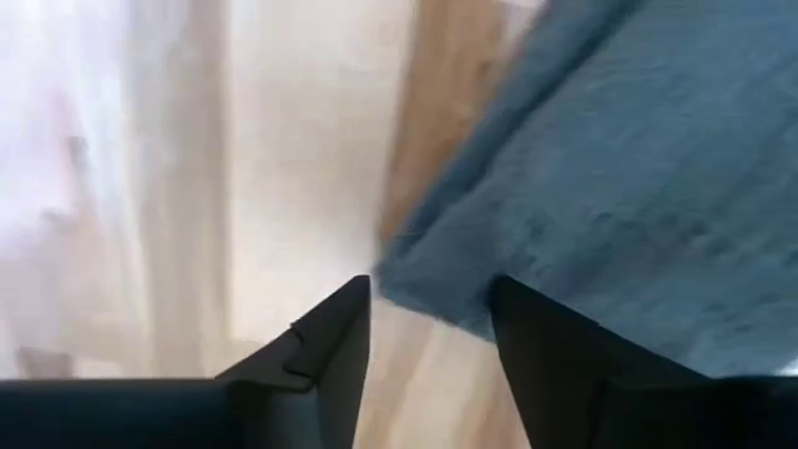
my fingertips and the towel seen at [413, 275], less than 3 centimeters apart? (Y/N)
Y

